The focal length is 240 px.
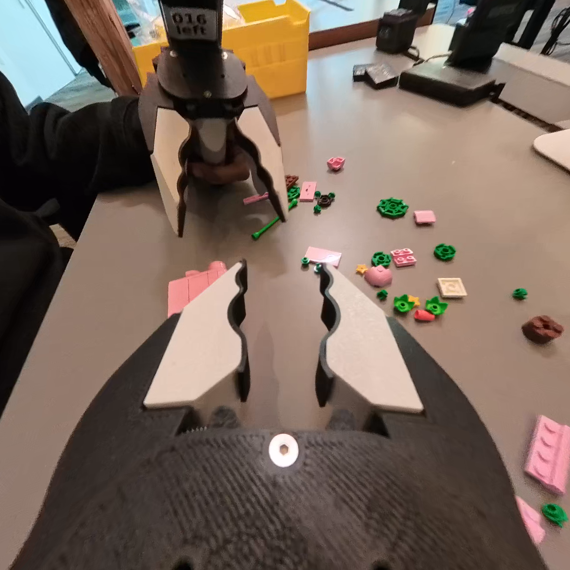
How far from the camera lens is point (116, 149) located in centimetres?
29.9

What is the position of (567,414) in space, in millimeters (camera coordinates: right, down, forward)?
(162, 74, 137)

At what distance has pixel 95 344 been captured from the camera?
0.200m

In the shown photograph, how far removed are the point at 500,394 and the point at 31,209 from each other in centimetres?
54.3

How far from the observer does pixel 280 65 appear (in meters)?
0.409

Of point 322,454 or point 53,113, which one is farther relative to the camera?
point 53,113

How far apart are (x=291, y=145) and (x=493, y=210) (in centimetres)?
26.1

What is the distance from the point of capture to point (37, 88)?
121.52 inches

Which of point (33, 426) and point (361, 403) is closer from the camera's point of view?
point (361, 403)

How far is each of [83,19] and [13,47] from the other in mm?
3094

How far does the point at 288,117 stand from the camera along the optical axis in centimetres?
40.1

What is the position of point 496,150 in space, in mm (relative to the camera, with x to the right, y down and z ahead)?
(251, -159, 283)

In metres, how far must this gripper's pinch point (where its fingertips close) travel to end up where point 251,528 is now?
0.125

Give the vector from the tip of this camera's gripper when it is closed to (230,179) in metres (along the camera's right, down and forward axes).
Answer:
(-0.062, -0.104, 0.116)

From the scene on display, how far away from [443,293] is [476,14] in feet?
1.704

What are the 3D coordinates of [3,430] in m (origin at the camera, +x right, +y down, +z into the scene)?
(-0.198, 0.103, 0.169)

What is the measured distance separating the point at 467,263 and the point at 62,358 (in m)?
0.346

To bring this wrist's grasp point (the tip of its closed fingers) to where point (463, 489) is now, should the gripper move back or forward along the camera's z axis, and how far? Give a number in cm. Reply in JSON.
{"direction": "back", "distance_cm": 10.5}

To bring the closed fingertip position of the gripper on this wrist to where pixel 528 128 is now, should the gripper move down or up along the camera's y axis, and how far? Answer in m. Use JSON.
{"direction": "up", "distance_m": 0.184}

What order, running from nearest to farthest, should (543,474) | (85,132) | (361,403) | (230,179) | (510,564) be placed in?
(510,564) → (361,403) → (543,474) → (230,179) → (85,132)

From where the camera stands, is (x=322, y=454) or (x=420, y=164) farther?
(x=420, y=164)

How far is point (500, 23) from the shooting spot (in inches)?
15.47

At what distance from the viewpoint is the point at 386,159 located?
0.301 m

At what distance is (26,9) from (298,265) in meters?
5.570

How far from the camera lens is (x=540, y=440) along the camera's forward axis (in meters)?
0.127

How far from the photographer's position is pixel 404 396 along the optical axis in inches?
2.53

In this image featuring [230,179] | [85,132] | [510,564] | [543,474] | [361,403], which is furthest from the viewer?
[85,132]
